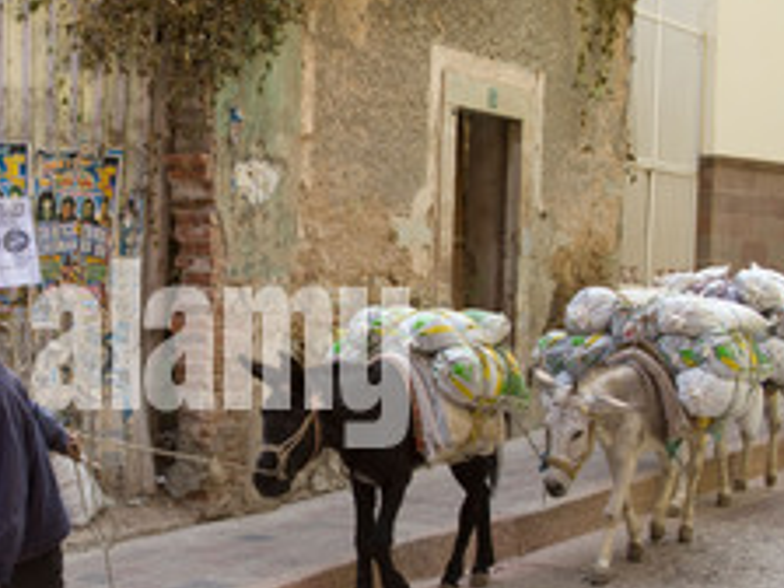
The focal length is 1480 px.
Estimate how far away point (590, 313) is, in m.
8.83
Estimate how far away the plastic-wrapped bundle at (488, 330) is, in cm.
765.4
